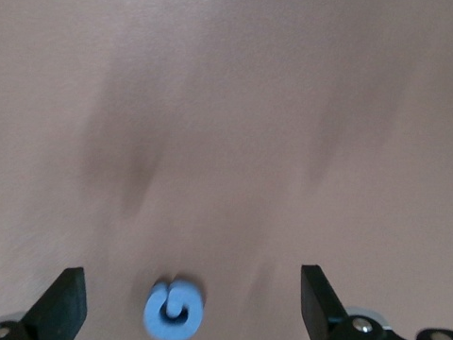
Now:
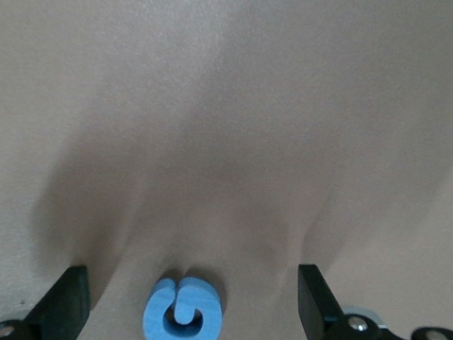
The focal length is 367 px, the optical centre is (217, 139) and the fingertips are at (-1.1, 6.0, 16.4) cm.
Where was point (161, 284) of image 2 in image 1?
[157, 287]
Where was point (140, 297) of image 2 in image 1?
[140, 298]
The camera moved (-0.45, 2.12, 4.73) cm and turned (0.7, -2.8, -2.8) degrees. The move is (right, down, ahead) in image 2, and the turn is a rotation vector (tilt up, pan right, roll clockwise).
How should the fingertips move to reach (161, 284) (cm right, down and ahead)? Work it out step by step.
In image 1: (157, 287)
Lens distortion: small
Corrected for the turn = (157, 287) rotated by (-0.7, 2.8, 2.8) degrees = (168, 288)
Disparity in x = 168 - 161 = 7 px, too small to triangulate
Estimated depth: about 14.6 cm
Right of the camera = (x - centre x) * depth / focal length = (161 - 217) * 14.6 / 367 = -2.2 cm
Down from the camera = (y - centre y) * depth / focal length = (284 - 139) * 14.6 / 367 = 5.8 cm
From the fingertips = (right, down, depth) - fingertips = (-2.2, 5.8, 14.6) - (-1.1, 6.0, 16.4) = (-1.1, -0.2, -1.8) cm
Between the fingers? yes
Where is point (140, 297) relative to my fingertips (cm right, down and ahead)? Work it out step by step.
In image 1: (140, 298)
Lens distortion: small
Corrected for the turn = (140, 298) rotated by (-0.7, 2.8, 2.8) degrees = (150, 298)
Disparity in x = 150 - 140 = 10 px
Pixels from centre = 150 - 217 = -67 px
Depth = (focal length * move right - pixels from centre * move ahead) / disparity = (367 * (-0.45) - (-67) * 4.73) / 10 = (-165.15 - (-316.91)) / 10 = 151.76 / 10 = 15.2 cm
Right of the camera = (x - centre x) * depth / focal length = (140 - 217) * 15.2 / 367 = -3.2 cm
Down from the camera = (y - centre y) * depth / focal length = (297 - 139) * 15.2 / 367 = 6.5 cm
From the fingertips = (right, down, depth) - fingertips = (-3.2, 6.5, 15.2) - (-1.1, 6.0, 16.4) = (-2.1, 0.5, -1.2) cm
Between the fingers? maybe
